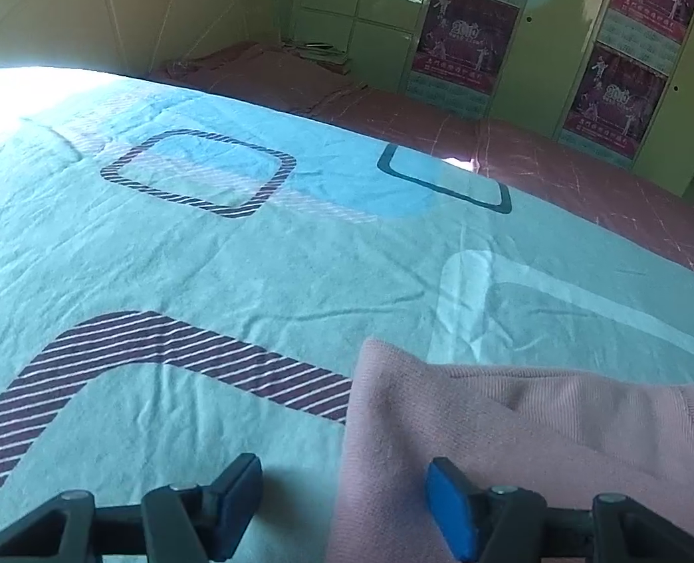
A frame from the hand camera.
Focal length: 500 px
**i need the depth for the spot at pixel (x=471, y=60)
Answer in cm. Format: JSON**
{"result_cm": 206.7}

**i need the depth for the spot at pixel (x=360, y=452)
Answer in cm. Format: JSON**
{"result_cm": 15.3}

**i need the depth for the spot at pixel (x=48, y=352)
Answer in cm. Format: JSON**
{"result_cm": 16.3}

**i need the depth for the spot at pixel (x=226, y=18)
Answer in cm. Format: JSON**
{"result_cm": 150.3}

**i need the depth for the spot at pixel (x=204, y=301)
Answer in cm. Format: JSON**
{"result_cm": 20.8}

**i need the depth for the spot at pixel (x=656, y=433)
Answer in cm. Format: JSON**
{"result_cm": 19.6}

